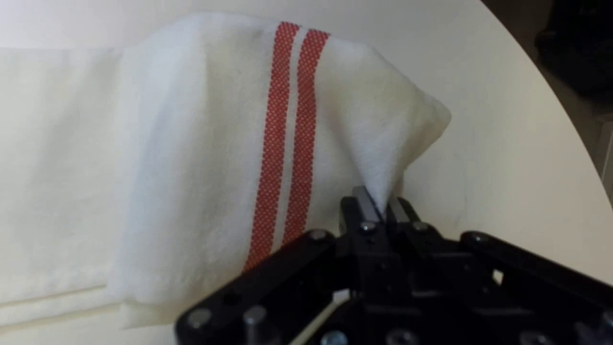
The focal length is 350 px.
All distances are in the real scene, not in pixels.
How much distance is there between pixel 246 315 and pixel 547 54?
150.0 cm

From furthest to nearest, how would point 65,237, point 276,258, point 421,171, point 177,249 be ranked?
point 421,171
point 65,237
point 177,249
point 276,258

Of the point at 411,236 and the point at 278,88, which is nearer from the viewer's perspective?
the point at 411,236

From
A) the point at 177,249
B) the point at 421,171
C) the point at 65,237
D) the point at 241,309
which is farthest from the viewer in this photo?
the point at 421,171

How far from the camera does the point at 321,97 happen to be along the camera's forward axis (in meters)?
0.165

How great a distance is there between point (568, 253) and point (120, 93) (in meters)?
0.360

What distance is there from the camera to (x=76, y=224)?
189 millimetres

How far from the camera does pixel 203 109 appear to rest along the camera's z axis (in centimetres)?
15.8

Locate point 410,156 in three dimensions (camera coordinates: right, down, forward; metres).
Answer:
(0.048, -0.008, 0.164)

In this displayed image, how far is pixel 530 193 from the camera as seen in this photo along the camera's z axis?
0.291 meters

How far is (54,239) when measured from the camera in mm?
187

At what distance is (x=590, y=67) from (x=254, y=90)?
56.96 inches

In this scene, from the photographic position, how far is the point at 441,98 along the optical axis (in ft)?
0.884

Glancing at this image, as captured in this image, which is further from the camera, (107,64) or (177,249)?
(107,64)

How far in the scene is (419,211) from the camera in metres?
0.259

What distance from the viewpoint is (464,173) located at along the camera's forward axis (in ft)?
0.893

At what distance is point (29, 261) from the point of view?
0.600 ft

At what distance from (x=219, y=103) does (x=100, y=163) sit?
0.276 feet

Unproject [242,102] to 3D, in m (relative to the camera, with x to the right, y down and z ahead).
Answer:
(-0.030, -0.033, 0.164)

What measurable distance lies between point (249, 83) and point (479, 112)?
0.658 feet

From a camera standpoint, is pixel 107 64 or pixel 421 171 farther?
pixel 421 171

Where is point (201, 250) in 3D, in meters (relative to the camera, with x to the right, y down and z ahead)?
(-0.049, 0.035, 0.162)

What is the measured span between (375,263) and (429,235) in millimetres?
35
